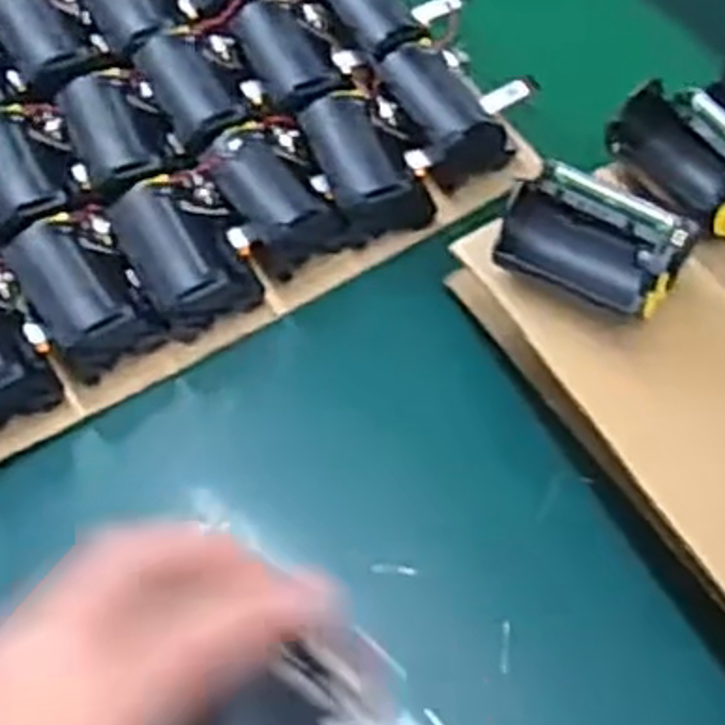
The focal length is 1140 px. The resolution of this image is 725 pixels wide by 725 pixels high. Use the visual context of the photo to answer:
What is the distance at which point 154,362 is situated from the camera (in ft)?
1.69

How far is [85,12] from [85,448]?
24.1cm

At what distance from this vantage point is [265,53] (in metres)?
0.56

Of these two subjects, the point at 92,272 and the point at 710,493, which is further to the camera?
the point at 92,272

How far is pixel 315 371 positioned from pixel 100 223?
0.395ft

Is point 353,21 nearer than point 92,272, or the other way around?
point 92,272

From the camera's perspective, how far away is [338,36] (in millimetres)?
588

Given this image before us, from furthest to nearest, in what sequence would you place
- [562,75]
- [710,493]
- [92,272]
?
1. [562,75]
2. [92,272]
3. [710,493]

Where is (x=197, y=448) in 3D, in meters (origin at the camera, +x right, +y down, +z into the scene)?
(-0.074, 0.039, 0.515)

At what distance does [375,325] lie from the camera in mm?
532

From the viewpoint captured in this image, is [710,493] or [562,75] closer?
[710,493]

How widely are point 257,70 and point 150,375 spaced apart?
16.5cm

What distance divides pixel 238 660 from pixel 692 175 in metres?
0.29

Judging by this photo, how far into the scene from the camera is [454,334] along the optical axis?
52.5cm

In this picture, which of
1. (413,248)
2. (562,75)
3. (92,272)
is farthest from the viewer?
(562,75)

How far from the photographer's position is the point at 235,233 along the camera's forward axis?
0.53 m

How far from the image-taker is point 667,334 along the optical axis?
467 millimetres

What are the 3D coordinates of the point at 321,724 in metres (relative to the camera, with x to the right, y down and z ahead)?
(-0.013, 0.111, 0.358)

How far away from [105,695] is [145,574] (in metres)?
0.03

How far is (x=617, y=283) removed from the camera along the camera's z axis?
17.31 inches

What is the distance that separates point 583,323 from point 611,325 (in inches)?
0.45

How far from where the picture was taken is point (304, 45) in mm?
556

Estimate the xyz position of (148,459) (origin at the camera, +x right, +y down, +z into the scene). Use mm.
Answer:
(-95, 43, 510)
